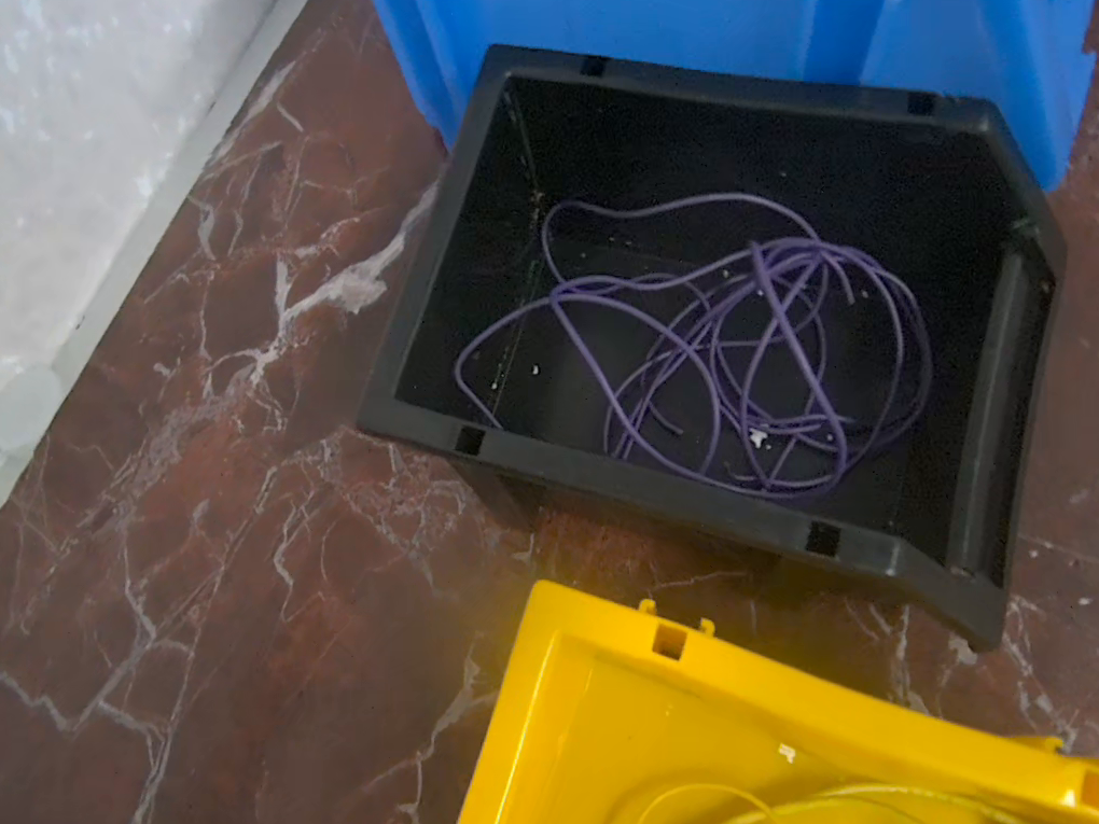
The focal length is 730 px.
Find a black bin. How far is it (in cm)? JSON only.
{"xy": [905, 175], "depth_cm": 20.3}
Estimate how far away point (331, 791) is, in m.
0.253
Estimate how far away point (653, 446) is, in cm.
25.8
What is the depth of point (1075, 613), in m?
0.223
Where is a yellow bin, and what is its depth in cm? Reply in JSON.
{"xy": [639, 709], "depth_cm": 23.7}
